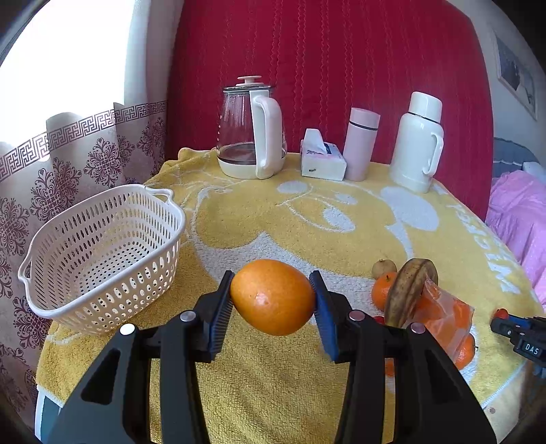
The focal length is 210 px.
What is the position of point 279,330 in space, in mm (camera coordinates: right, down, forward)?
(4, 50, 89)

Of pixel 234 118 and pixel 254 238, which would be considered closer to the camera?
pixel 254 238

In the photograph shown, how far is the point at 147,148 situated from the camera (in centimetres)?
62.5

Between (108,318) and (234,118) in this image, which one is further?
(234,118)

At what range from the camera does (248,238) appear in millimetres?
261

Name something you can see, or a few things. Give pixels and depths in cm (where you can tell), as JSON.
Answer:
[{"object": "pink bottle", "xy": [360, 143], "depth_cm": 38.6}, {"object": "banana", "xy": [410, 290], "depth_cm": 12.4}, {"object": "white slotted basket", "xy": [102, 253], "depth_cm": 20.1}, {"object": "white thermos", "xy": [418, 143], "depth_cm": 36.9}, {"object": "glass kettle", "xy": [251, 133]}, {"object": "tissue pack", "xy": [322, 161], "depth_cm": 40.7}]

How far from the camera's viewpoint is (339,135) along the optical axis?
2.454ft

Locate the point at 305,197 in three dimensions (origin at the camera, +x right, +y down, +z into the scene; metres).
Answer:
(0.056, -0.043, 0.337)

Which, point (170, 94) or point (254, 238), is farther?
point (170, 94)

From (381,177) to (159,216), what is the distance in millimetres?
486

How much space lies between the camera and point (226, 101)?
13.85 inches

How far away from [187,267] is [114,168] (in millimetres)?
472

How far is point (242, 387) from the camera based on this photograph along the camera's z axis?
11.6 centimetres

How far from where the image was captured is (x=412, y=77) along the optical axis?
59.9cm

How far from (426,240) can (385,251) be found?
0.10 meters

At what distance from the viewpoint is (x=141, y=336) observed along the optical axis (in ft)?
0.21

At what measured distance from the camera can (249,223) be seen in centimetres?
28.2

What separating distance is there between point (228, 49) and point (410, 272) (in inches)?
37.61
